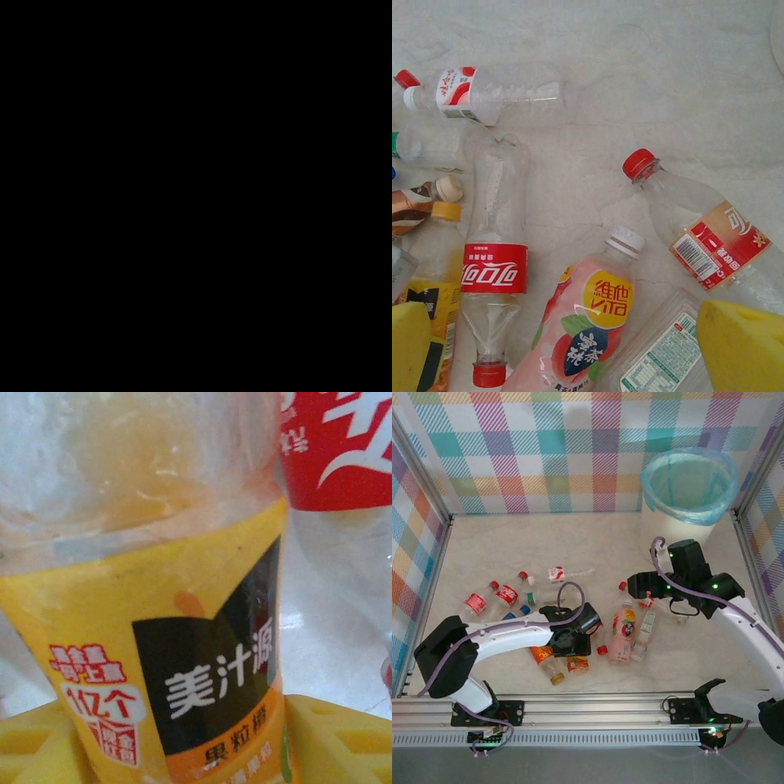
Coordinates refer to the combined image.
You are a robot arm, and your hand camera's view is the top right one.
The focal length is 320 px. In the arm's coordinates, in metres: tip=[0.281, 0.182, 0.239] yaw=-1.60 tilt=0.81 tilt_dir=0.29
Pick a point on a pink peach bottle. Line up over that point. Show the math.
Pink peach bottle: at (585, 327)
Spot straight below the gripper: (631, 304)
Error right in the image ≈ -0.035 m
Error up in the image ≈ -0.016 m
Image right, in the arm's axes = (cos(yaw), sin(yaw)) = (cos(-1.60), sin(-1.60)) = (-0.029, -1.000)
Image up, in the arm's axes = (-sin(yaw), cos(yaw)) = (1.000, -0.029)
Move = error right * image right + error up * image up = -0.035 * (-0.029, -1.000) + (-0.016) * (1.000, -0.029) = (-0.015, 0.035) m
Target = tip + move = (0.281, 0.182) + (-0.015, 0.035) = (0.266, 0.217) m
Length of the move = sqrt((-0.015)^2 + 0.035^2) = 0.038 m
Lined up before moving (within 0.02 m)? 0.038 >= 0.02, so no
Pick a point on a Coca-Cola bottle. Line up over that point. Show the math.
Coca-Cola bottle: at (493, 270)
Spot straight below the gripper: (631, 304)
Error right in the image ≈ -0.122 m
Error up in the image ≈ 0.030 m
Image right, in the arm's axes = (cos(yaw), sin(yaw)) = (cos(-1.60), sin(-1.60)) = (-0.029, -1.000)
Image up, in the arm's axes = (-sin(yaw), cos(yaw)) = (1.000, -0.029)
Move = error right * image right + error up * image up = -0.122 * (-0.029, -1.000) + 0.030 * (1.000, -0.029) = (0.034, 0.121) m
Target = tip + move = (0.281, 0.182) + (0.034, 0.121) = (0.315, 0.303) m
Length of the move = sqrt(0.034^2 + 0.121^2) = 0.126 m
Lined up before moving (within 0.02 m)? 0.126 >= 0.02, so no
